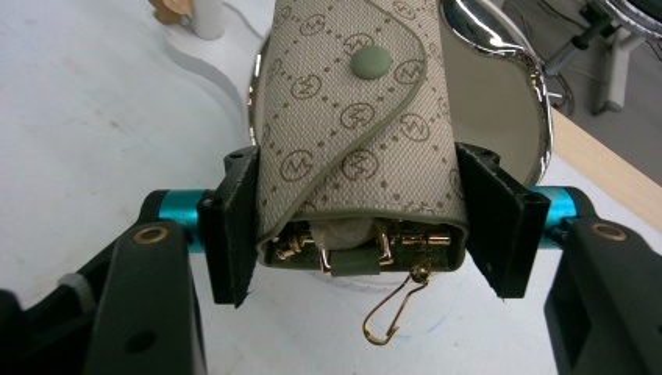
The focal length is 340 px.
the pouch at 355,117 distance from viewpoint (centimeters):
8.9
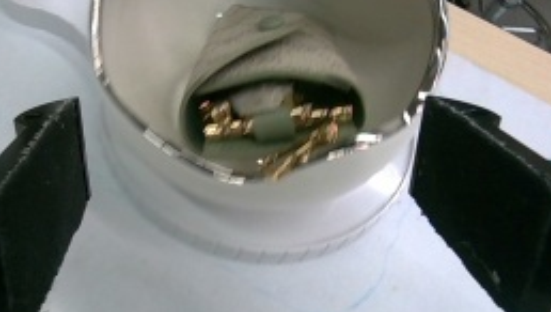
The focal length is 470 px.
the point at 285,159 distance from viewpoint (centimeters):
15.0
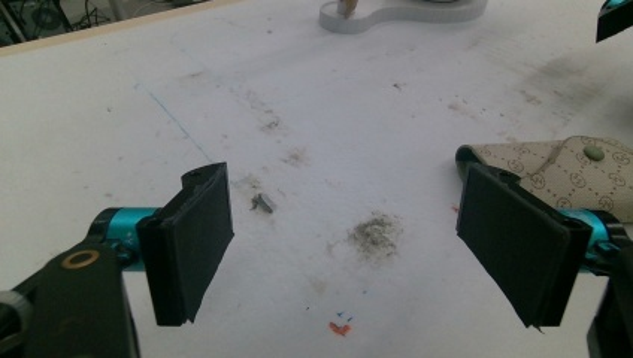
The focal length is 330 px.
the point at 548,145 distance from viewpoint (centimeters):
19.8
